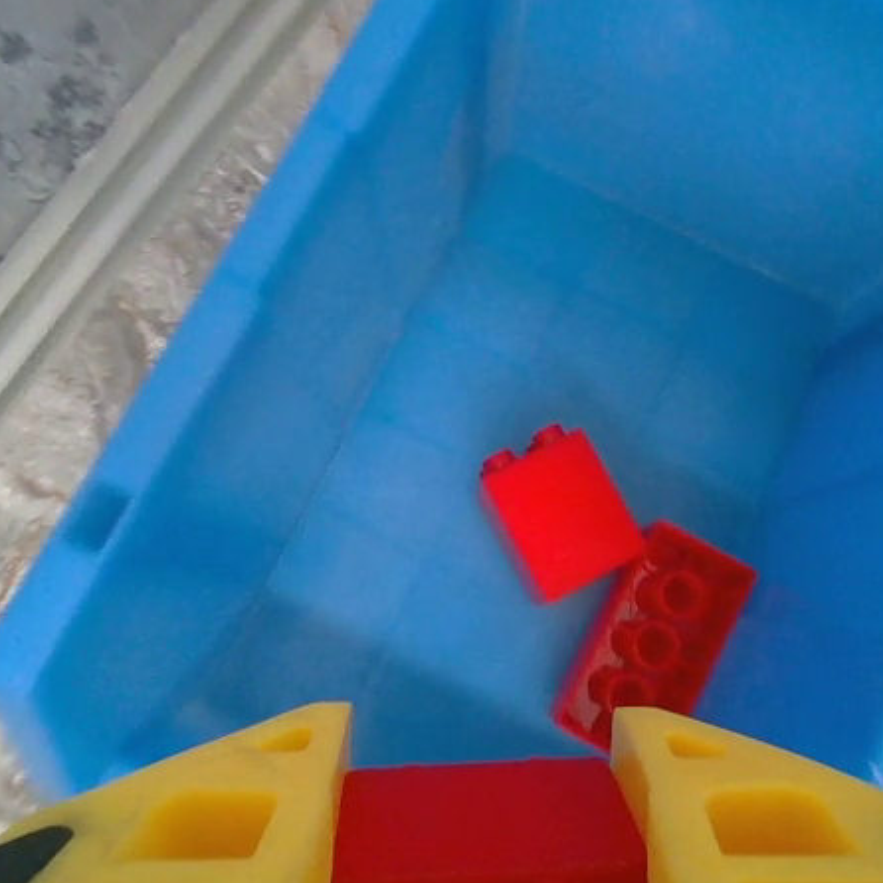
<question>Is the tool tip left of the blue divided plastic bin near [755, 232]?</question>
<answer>yes</answer>
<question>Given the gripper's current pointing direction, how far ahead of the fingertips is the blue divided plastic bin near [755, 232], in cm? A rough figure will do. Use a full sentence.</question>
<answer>The remaining forward travel before the fingers are even with the blue divided plastic bin near [755, 232] is 18 centimeters.</answer>
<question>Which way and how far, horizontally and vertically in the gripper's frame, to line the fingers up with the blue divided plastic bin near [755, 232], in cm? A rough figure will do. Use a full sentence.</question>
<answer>The alignment correction needed for the blue divided plastic bin near [755, 232] in the tool frame is 8 centimeters to the right and 3 centimeters up.</answer>
